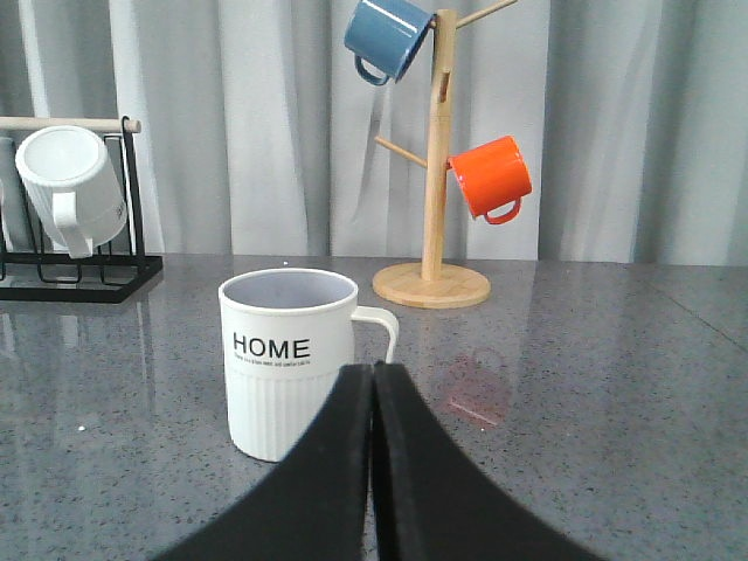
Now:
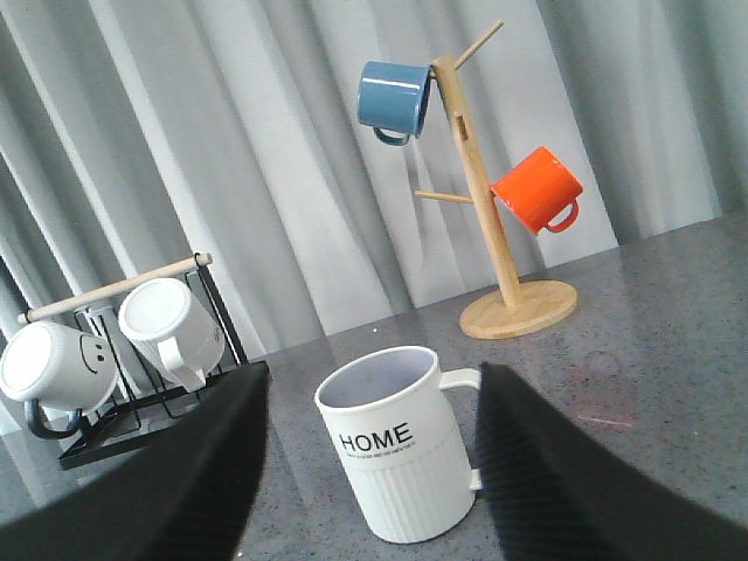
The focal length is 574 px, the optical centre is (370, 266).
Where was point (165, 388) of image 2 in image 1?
[43, 251]
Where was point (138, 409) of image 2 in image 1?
[6, 263]
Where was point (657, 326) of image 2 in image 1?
[554, 336]
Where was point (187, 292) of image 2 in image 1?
[103, 151]
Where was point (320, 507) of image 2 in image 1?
[182, 407]
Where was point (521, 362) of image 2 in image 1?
[422, 331]
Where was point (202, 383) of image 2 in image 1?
[89, 254]
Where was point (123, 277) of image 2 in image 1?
[32, 115]
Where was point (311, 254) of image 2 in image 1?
[245, 166]
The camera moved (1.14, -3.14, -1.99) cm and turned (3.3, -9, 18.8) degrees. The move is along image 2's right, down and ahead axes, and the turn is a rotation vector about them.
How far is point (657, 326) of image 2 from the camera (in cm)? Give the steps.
Same point in image 1: (554, 336)
Lens distortion: small
Without the rotation = (554, 336) rotated by (-3.3, 9, -18.8) degrees = (679, 292)
Disparity in y = 292 - 326 = -34 px
Pixels from centre = 292 - 266 = 26 px
Depth = (focal length * move down - pixels from centre * move ahead) / disparity = (574 * (-3.14) - 26 * (-1.99)) / (-34) = (-1802.36 - (-51.74)) / (-34) = -1750.62 / (-34) = 51.5 cm
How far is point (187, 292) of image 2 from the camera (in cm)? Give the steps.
Same point in image 1: (103, 151)
Lens distortion: small
Without the rotation = (103, 151) rotated by (-3.3, 9, -18.8) degrees = (190, 262)
Disparity in y = 262 - 292 = -30 px
Pixels from centre = 262 - 266 = -4 px
Depth = (focal length * move down - pixels from centre * move ahead) / disparity = (574 * (-3.14) - (-4) * (-1.99)) / (-30) = (-1802.36 - 7.96) / (-30) = -1810.32 / (-30) = 60.3 cm
